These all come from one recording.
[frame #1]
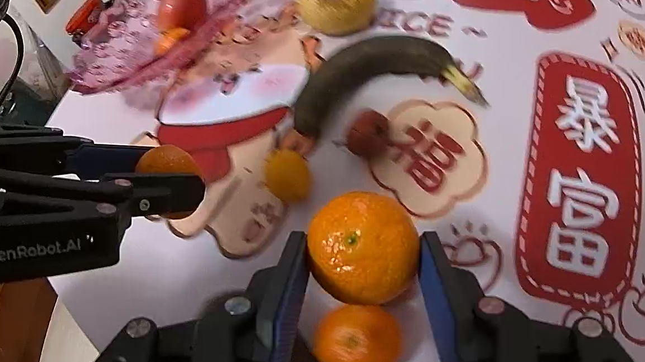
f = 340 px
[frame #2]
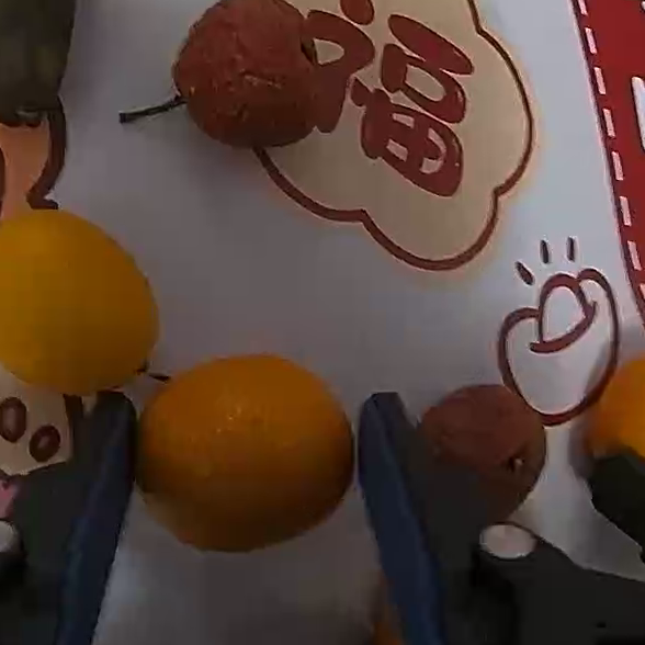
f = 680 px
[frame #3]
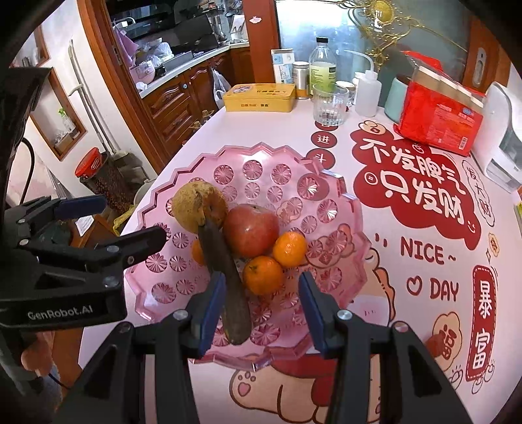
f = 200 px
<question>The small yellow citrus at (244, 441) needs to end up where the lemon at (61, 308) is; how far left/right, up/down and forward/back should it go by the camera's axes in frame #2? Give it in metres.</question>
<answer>left: 0.030 m / up: 0.021 m / forward: 0.005 m</answer>
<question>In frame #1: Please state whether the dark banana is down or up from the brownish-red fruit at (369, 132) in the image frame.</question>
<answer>up</answer>
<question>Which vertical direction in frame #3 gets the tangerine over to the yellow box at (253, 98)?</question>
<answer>up</answer>
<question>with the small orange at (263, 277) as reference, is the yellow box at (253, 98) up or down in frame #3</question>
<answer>up</answer>
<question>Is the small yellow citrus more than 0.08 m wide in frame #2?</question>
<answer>no</answer>
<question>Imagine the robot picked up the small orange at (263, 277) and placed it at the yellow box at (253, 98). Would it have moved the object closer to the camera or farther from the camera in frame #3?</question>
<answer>farther</answer>
